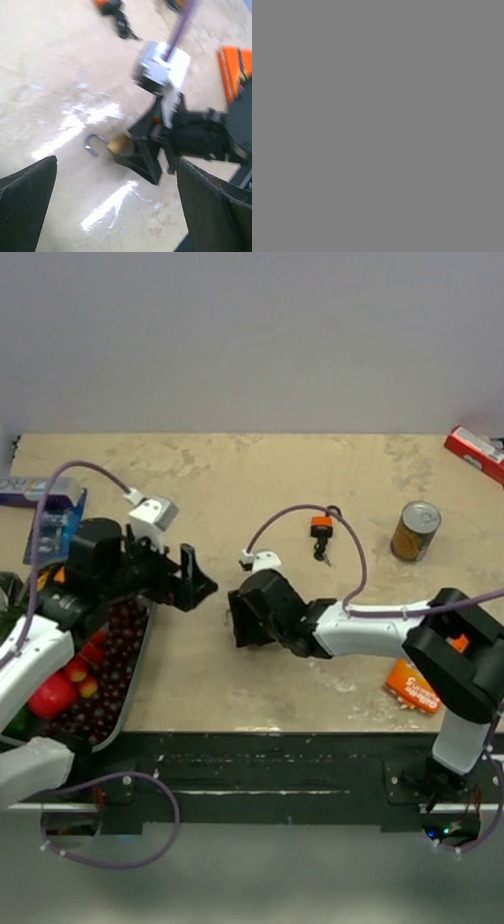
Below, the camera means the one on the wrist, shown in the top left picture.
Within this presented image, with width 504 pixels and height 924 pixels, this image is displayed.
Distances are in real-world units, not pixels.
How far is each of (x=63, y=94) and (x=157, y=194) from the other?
22.9 centimetres

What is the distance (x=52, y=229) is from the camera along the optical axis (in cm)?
27.8

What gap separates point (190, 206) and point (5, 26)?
36.7 centimetres

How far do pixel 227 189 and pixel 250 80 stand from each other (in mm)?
96

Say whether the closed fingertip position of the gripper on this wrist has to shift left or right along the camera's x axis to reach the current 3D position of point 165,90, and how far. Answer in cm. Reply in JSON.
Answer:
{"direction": "right", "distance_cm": 4.4}

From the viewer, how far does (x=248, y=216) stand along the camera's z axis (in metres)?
0.06

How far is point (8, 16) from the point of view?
326 millimetres

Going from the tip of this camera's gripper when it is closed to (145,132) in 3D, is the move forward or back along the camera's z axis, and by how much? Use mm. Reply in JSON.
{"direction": "forward", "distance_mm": 60}

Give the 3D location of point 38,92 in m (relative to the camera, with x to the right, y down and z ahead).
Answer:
(-0.135, -0.051, 0.315)

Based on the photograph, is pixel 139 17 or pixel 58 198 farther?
pixel 139 17

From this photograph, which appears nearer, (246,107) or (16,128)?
(246,107)

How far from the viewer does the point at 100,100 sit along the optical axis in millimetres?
349

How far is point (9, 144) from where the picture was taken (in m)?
0.28

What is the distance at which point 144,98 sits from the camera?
38.2 cm

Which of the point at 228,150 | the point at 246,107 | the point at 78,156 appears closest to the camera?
the point at 246,107

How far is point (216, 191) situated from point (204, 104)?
377mm

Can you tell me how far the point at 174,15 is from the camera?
1.514 ft

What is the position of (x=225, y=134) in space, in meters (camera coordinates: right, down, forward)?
(0.101, 0.009, 0.205)

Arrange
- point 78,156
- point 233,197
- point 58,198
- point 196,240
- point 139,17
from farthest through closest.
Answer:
point 139,17, point 78,156, point 58,198, point 196,240, point 233,197

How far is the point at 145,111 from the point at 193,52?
19.6 cm

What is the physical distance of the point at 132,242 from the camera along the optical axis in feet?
1.03

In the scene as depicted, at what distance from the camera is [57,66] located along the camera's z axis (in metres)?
0.34

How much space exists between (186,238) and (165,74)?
0.977ft

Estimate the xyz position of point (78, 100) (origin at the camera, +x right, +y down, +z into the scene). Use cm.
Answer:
(-7.8, -4.2, 33.5)

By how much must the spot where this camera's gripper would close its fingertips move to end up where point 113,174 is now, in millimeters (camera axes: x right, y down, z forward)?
(-13, 51, 179)

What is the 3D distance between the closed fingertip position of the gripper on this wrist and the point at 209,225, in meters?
0.08

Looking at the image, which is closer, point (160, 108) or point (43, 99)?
point (160, 108)
